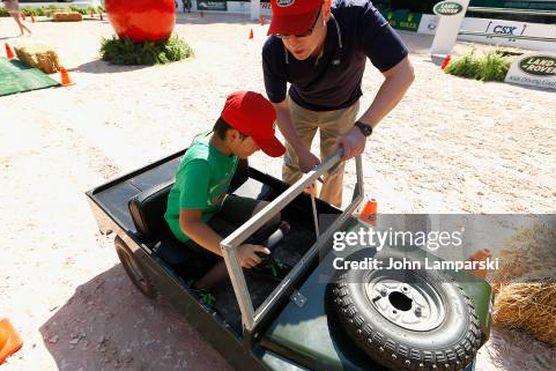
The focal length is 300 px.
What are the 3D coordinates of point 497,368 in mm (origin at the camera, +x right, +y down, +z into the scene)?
(1552, 1294, 2362)

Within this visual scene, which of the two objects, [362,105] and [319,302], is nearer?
[319,302]

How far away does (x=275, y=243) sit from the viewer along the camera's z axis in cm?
202

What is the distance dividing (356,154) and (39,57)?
30.2ft

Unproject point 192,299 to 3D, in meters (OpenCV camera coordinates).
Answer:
(-0.50, 0.65, 1.73)

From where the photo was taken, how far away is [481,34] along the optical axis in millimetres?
11595

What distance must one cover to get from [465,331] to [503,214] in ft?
9.90

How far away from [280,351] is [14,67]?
34.0 ft

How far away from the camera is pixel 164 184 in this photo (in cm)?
222

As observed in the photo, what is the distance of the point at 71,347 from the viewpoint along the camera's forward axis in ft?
7.37

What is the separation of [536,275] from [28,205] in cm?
511

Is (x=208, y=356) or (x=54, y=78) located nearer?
(x=208, y=356)

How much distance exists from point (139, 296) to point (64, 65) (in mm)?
8863

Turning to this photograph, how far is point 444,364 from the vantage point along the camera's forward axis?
53.6 inches

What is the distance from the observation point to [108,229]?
95.3 inches

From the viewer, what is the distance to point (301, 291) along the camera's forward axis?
5.65 ft

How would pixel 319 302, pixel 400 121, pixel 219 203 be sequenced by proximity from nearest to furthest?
pixel 319 302 → pixel 219 203 → pixel 400 121

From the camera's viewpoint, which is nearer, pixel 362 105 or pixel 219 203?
pixel 219 203

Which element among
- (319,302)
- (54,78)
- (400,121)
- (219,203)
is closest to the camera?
(319,302)

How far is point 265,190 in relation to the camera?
257cm

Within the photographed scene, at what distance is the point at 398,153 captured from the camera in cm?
506

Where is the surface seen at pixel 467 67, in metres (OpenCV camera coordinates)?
(5.52, -3.49, 9.16)

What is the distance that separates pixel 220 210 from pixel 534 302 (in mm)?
2400
